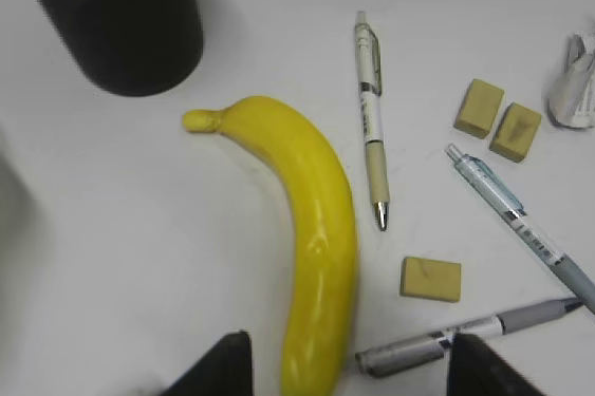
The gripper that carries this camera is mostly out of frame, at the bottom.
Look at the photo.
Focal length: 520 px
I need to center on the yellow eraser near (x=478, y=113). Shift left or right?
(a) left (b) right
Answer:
(b)
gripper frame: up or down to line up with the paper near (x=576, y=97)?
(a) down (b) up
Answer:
(b)
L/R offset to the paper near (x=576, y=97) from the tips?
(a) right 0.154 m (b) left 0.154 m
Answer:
(a)
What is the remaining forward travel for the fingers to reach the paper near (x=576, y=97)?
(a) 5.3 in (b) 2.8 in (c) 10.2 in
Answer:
(c)
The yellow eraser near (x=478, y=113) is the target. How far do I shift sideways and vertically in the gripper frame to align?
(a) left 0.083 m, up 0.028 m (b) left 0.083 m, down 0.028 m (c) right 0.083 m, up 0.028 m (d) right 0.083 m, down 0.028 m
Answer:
(c)
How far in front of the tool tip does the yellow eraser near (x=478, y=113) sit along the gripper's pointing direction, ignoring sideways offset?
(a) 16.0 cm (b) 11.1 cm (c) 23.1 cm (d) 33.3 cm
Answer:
(c)
